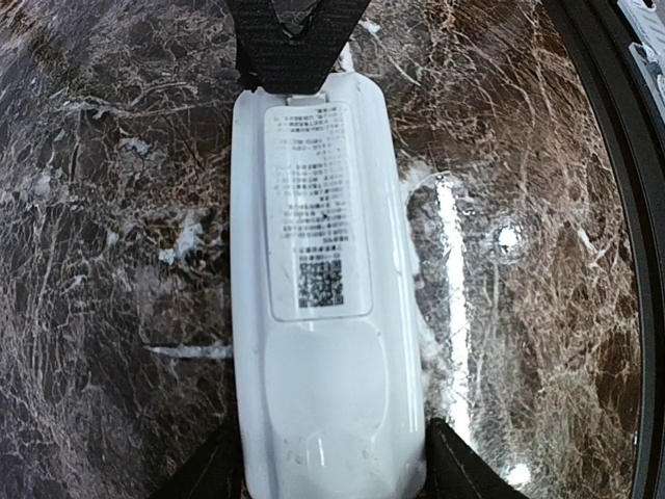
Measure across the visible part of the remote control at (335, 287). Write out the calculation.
Physical size ≈ 4.7 cm
Endpoints: (232, 294), (412, 282)
Apparent size = √((412 - 232)² + (294 - 282)²) = 180 px
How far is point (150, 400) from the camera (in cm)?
9.9
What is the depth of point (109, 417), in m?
0.097
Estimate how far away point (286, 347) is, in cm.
8.2
